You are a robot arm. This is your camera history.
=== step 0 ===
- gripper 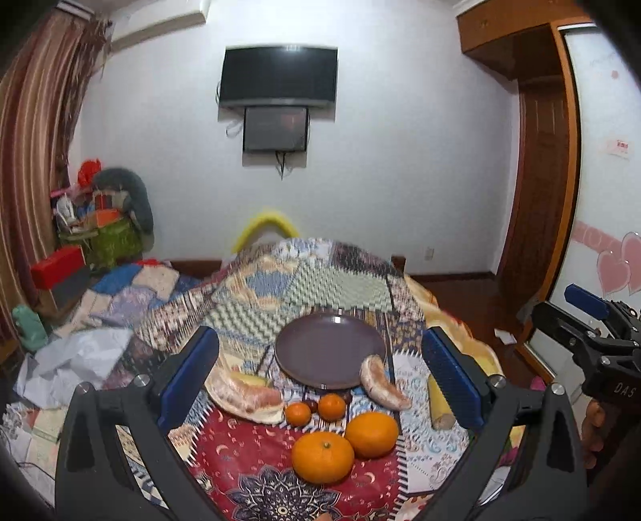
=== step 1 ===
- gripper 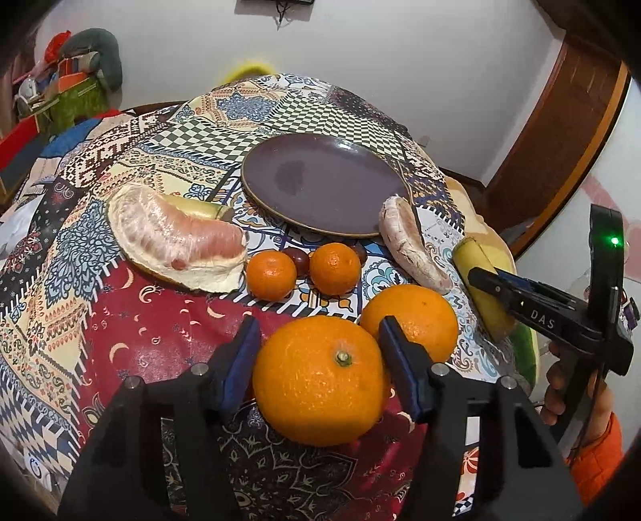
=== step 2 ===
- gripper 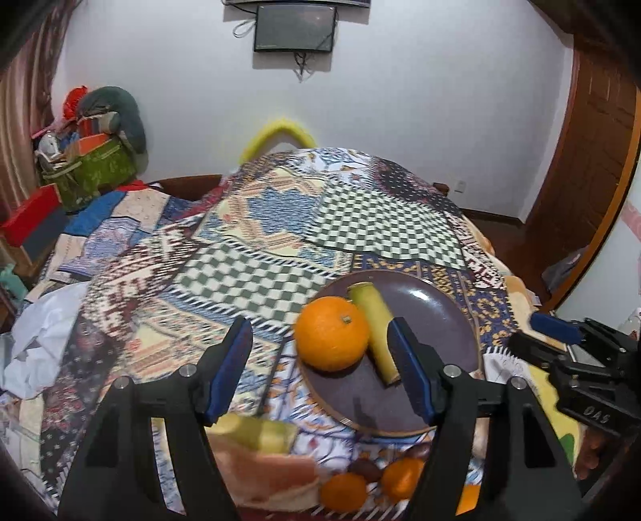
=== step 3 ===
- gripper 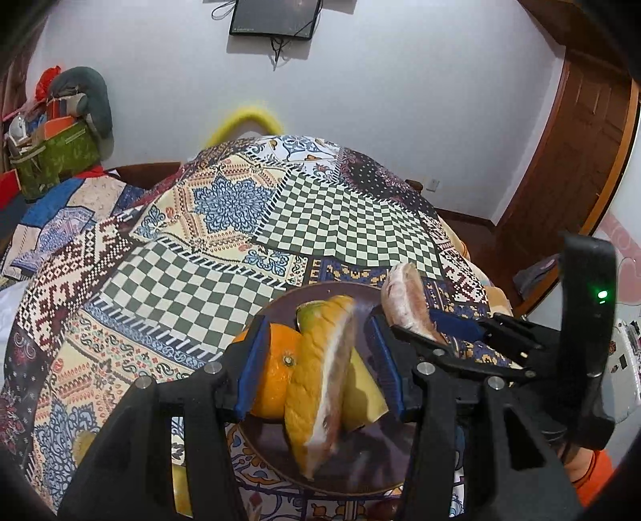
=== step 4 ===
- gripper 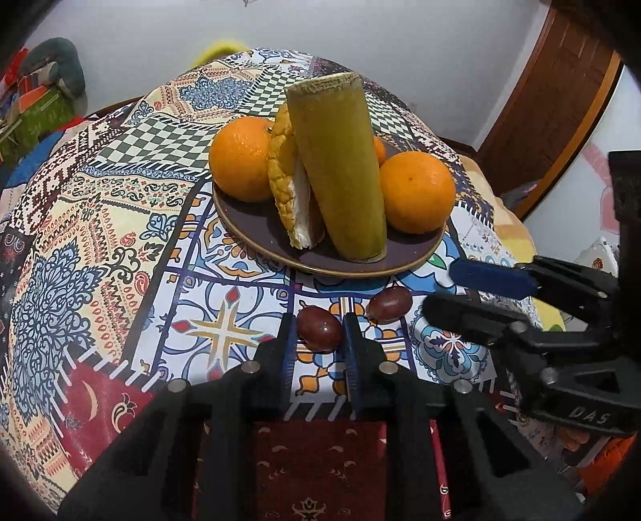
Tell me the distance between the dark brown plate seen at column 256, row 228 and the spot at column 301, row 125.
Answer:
7.8 cm
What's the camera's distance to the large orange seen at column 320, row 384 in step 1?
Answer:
8.5 cm, roughly.
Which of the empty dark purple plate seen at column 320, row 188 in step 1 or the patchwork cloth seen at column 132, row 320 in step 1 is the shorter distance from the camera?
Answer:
That's the patchwork cloth.
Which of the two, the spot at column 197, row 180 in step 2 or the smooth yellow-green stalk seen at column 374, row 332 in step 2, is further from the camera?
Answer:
The spot at column 197, row 180 in step 2 is the more distant one.
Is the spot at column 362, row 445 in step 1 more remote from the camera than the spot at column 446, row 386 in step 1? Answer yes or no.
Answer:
Yes.
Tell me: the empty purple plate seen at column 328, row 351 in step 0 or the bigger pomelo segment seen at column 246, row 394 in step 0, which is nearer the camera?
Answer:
The nearer one is the bigger pomelo segment.
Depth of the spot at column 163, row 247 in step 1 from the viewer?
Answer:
It's roughly 13.8 cm from the lens.
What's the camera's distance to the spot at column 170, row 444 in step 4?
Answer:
The spot at column 170, row 444 in step 4 sits about 3.9 cm away.
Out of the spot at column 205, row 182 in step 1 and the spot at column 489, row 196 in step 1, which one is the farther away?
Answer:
The spot at column 489, row 196 in step 1 is further.
